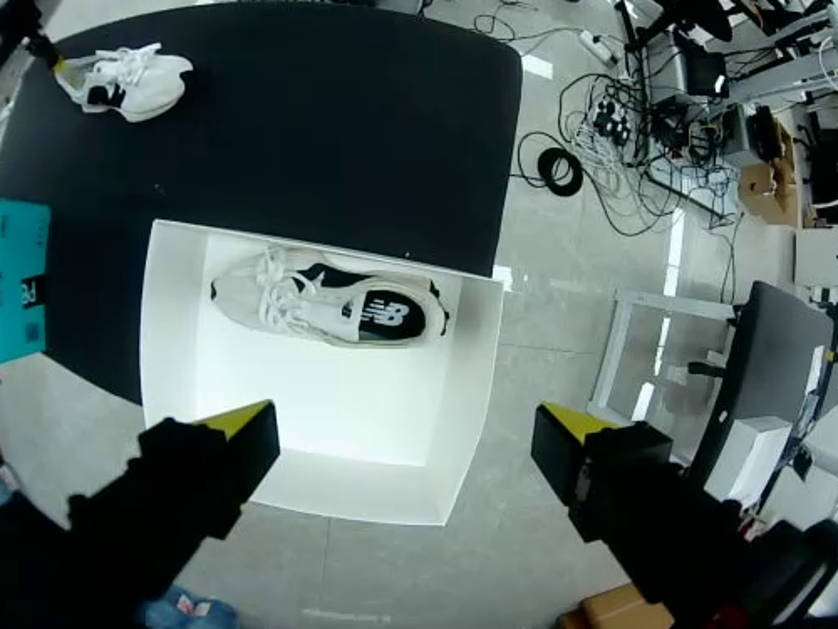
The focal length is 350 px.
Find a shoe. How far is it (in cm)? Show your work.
Location: (284, 291)
Opposite edges: (322, 339), (336, 267)
Size in the image = sqrt((336 - 322)^2 + (339 - 267)^2) = 73 px
Actual size: about 8.4 cm
Depth = focal length * actual size / size in the image = 350 * 8.4 / 73 = 40.3 cm
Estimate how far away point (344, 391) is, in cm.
47.2
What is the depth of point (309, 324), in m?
0.373
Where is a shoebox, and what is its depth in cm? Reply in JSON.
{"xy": [381, 426], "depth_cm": 48.2}
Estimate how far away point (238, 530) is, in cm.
127.4
